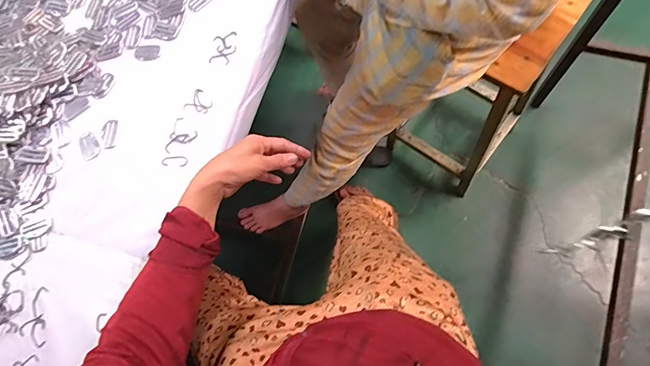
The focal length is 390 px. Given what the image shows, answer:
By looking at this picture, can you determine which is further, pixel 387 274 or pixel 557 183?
pixel 557 183

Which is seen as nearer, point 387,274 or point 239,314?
point 387,274

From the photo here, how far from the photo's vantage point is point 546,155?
48.63 inches

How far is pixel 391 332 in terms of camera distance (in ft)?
1.430

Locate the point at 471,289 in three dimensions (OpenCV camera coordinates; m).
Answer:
(0.435, 0.314, 1.155)

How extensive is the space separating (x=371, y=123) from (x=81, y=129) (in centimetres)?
52.1

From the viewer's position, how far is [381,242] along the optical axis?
638 mm

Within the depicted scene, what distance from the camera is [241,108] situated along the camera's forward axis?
598 mm

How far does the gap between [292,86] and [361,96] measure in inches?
32.05

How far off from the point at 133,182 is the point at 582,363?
1.255 meters

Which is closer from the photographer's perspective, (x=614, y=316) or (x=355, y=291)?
(x=355, y=291)

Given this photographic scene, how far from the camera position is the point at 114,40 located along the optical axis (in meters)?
0.655

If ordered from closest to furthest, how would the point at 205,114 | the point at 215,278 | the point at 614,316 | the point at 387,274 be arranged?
the point at 387,274, the point at 205,114, the point at 215,278, the point at 614,316

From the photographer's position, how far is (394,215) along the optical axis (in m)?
0.897

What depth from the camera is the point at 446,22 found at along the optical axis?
52.5 cm

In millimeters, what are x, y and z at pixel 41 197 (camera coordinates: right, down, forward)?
(-418, 21, 574)

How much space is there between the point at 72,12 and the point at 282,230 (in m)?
0.758

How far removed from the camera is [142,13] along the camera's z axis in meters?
0.666

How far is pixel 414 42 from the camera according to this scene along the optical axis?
64.7 centimetres

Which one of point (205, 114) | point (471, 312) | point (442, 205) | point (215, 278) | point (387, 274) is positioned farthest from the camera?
point (442, 205)

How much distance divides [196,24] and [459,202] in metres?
0.949

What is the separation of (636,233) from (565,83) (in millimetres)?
584

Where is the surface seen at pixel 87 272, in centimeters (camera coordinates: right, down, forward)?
(-32.8, 12.4, 53.9)
